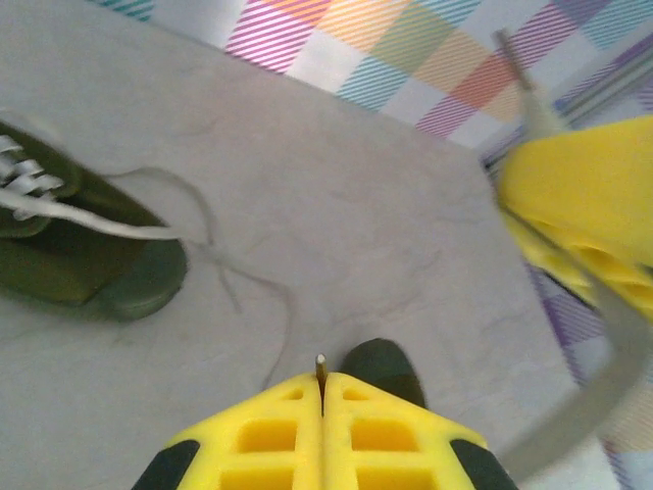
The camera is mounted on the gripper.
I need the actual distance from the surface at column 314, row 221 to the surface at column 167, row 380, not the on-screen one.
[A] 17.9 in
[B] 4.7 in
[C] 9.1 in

C

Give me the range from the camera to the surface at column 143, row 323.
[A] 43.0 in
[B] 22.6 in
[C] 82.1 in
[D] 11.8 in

D

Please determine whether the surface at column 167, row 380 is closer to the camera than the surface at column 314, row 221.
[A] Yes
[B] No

A

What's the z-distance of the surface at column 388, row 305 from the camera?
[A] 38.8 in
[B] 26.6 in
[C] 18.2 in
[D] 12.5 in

C

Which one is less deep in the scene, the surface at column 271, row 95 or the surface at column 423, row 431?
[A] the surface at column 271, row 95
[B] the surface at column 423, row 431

B

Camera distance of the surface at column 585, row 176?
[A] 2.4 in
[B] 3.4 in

B

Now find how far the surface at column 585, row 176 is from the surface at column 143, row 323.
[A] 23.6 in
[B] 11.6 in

B

